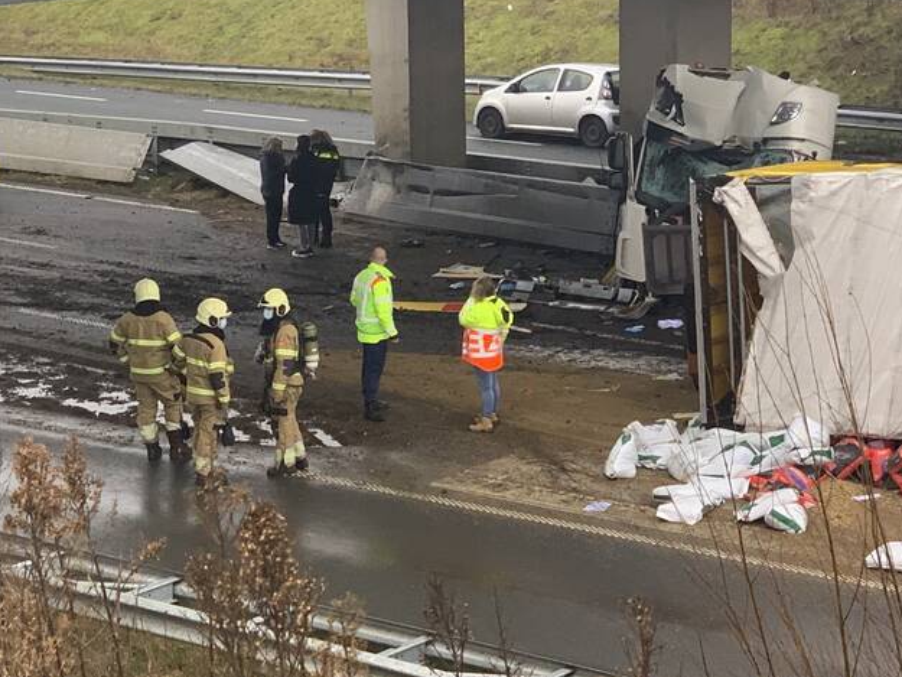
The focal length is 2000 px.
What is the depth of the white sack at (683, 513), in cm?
1374.2
